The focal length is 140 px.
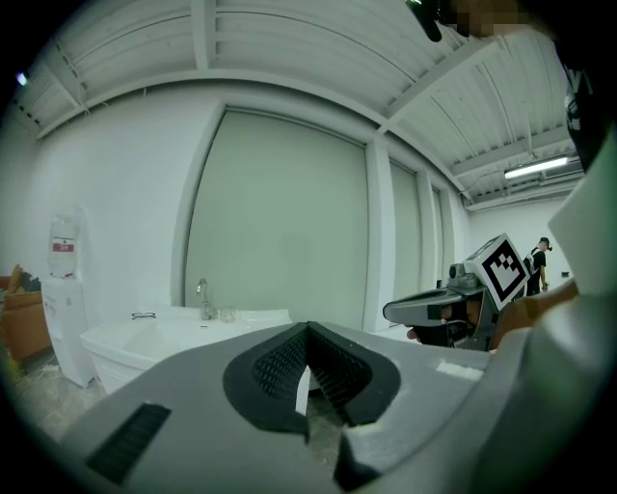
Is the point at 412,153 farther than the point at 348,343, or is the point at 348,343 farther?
the point at 412,153

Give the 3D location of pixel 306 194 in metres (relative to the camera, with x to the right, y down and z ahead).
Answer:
(-0.024, -0.459, 1.220)

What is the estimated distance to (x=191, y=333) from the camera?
605 millimetres

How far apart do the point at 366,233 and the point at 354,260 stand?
0.315 metres

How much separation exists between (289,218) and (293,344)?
111.7 cm

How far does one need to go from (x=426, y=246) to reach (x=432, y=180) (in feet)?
4.040

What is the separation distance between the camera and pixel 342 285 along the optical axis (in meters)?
1.281

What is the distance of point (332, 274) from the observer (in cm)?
125.0

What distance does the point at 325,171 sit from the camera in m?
1.311

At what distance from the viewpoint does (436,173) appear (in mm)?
1853

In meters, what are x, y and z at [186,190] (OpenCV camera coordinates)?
(-0.835, -0.387, 0.784)

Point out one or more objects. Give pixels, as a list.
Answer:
- vanity (146, 338)

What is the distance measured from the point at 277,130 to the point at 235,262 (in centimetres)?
127.5

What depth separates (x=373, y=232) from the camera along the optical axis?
137.7 cm

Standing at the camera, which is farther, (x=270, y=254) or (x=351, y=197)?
(x=351, y=197)

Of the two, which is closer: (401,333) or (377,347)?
(377,347)

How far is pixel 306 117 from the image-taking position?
1.222 m

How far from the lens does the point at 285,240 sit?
1.127 metres
